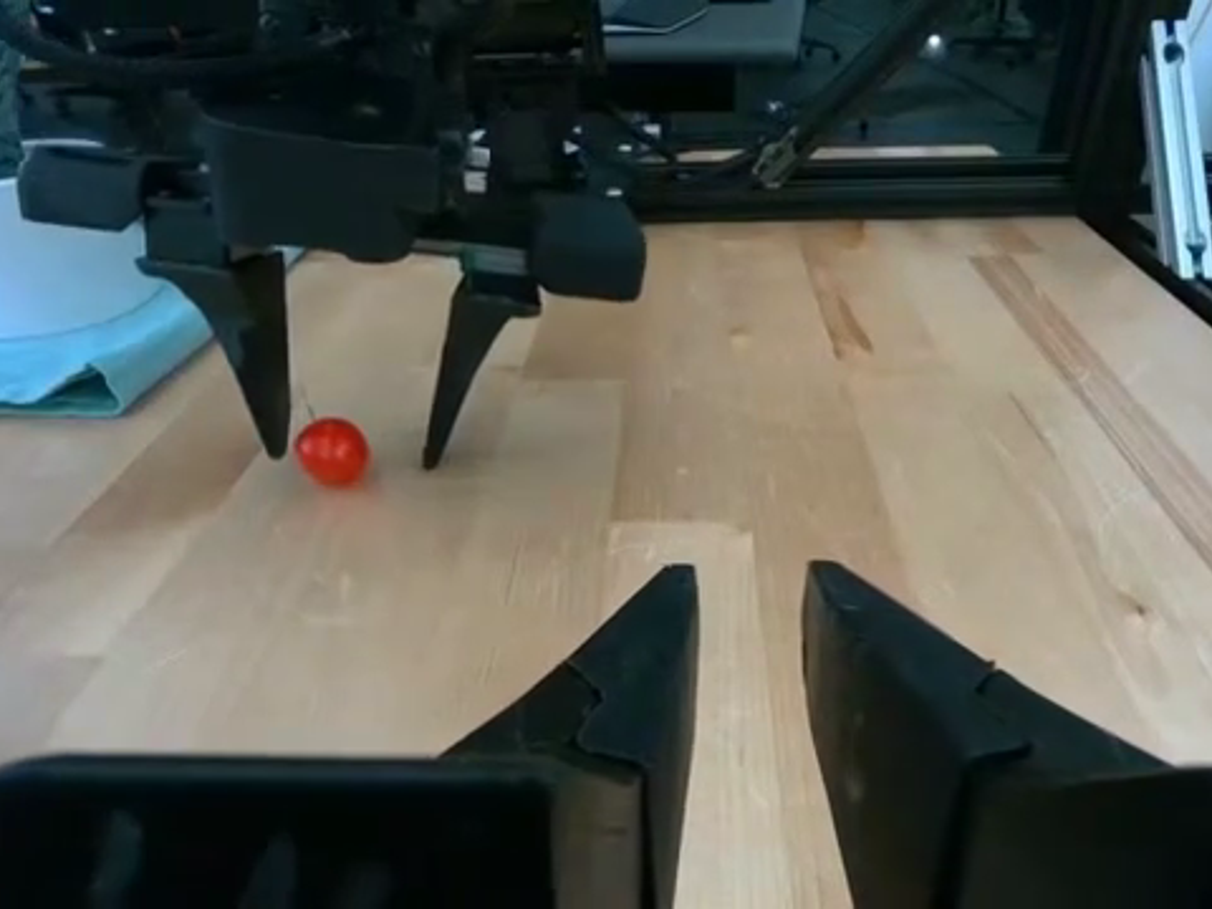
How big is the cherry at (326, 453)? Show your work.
Actual size ~ 2.5 cm
Opposite edges: (296, 453), (369, 453)
Size in the image = 369 - 296 = 73 px
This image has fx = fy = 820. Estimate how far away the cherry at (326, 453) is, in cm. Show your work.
Depth = focal length * actual size / size in the image = 820 * 2.5 / 73 = 28.1 cm
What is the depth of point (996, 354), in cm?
36.8
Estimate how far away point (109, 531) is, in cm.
27.6
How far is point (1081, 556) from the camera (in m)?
0.256
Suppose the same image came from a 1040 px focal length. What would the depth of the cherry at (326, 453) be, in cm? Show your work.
Depth = focal length * actual size / size in the image = 1040 * 2.5 / 73 = 35.6 cm
